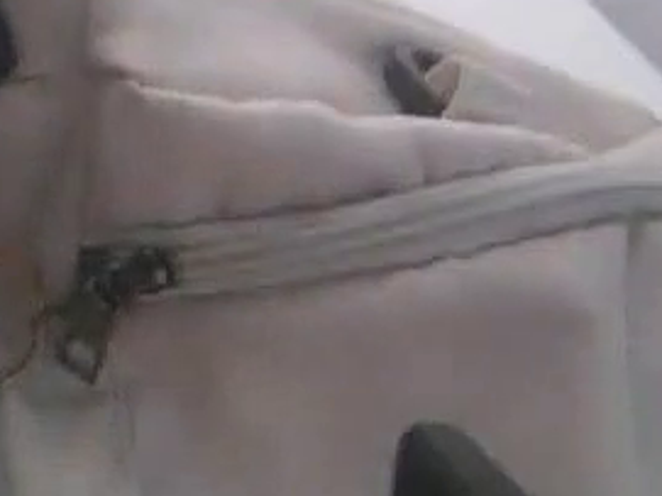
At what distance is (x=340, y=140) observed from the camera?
246 millimetres

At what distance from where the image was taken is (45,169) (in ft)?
0.819

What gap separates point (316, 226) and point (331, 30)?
50 mm

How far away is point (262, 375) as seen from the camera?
253mm

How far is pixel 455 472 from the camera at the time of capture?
0.353ft

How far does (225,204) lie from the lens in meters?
0.243

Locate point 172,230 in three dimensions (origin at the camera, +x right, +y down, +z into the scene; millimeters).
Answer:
(-32, -3, 245)

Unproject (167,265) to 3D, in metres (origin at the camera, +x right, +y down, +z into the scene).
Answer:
(-0.034, 0.004, 0.246)

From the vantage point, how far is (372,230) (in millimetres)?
251

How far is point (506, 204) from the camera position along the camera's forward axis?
0.258 metres

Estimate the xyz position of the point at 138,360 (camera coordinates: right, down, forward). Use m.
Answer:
(-0.041, 0.024, 0.255)

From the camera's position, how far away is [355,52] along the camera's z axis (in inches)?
10.68

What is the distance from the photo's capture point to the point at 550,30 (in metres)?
0.706
